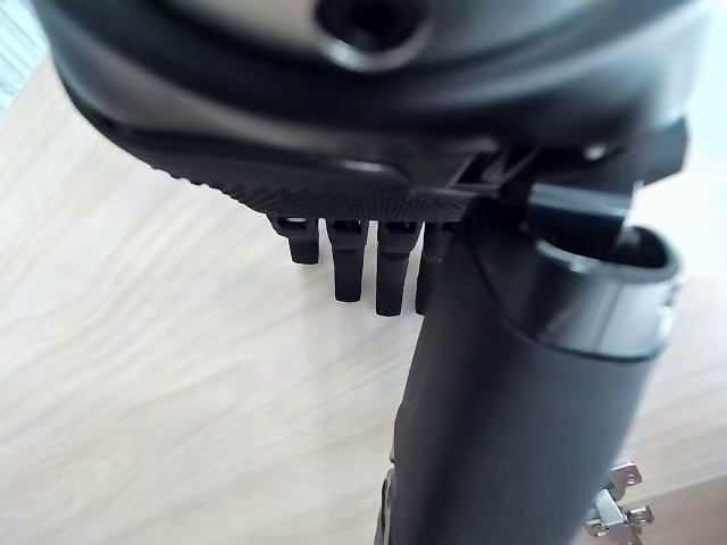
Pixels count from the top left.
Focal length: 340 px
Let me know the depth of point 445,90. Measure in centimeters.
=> About 4.0 centimeters.
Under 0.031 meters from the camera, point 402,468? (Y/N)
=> N.
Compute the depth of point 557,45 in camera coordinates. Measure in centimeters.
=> About 3.5 centimeters.
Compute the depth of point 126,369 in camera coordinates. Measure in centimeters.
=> About 23.4 centimeters.
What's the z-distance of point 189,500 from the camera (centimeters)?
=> About 28.3 centimeters.
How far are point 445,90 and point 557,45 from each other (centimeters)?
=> About 1.2 centimeters.
